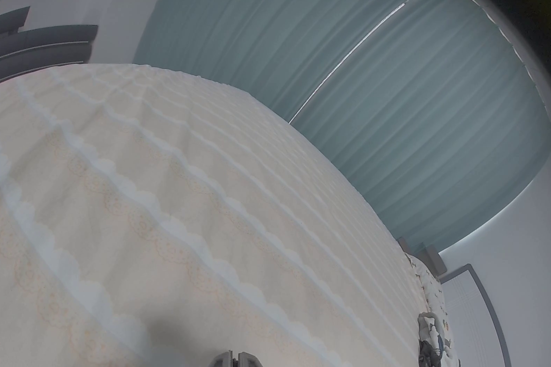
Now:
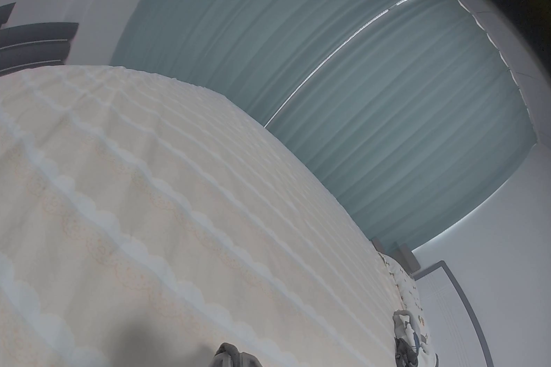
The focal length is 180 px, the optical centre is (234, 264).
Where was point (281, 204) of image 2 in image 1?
[309, 197]
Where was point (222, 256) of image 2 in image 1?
[256, 240]
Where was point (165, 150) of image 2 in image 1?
[198, 141]
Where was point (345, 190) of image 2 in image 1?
[372, 187]
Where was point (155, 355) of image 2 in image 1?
[192, 327]
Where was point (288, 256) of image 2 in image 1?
[317, 246]
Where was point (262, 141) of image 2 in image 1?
[288, 136]
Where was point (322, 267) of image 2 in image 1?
[350, 260]
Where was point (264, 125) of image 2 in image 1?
[289, 121]
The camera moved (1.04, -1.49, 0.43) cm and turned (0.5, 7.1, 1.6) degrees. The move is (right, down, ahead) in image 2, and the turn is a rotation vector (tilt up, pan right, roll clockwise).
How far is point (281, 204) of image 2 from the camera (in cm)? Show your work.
Same point in image 1: (309, 197)
Lens distortion: too large to triangulate
Depth ≈ 33.8 cm
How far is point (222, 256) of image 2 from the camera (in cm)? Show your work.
Same point in image 1: (256, 240)
Lens distortion: small
With the camera's turn undone = (256, 240) rotated by (-0.5, -7.1, -1.6) degrees = (233, 241)
Shift in y = 241 - 256 = -15 px
Pixels from centre = 241 - 264 = -23 px
Depth = (focal length × move down - pixels from centre × move ahead) / shift = (180 × (-1.49) - (-23) × 0.43) / (-15) = (-268.2 - (-9.89)) / (-15) = -258.31 / (-15) = 17.2 cm
